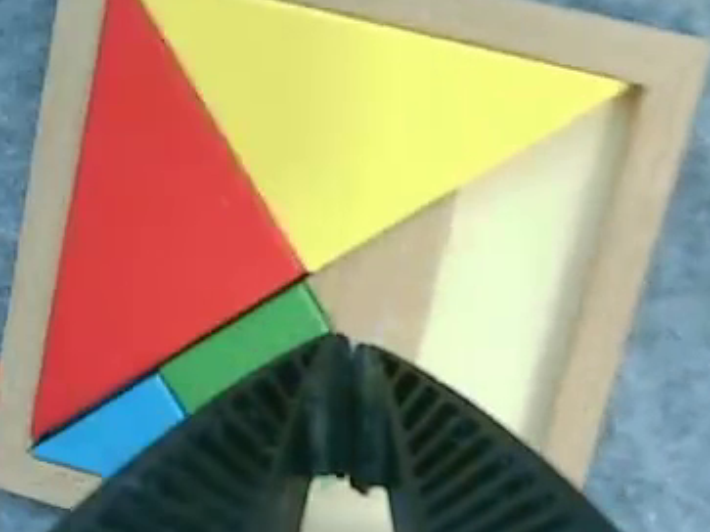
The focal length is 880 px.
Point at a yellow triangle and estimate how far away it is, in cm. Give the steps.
Location: (355, 122)
Endpoints: (318, 268), (376, 24)
Span in the image = sqrt((376 - 318)^2 + (268 - 24)^2) = 251 px
True span ≈ 4.7 cm
Depth = focal length * true span / span in the image = 880 * 4.7 / 251 = 16.5 cm
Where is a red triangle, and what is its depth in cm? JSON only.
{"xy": [173, 243], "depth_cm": 17.2}
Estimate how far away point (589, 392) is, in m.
0.17
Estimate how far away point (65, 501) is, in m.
0.18
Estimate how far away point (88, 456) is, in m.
0.18
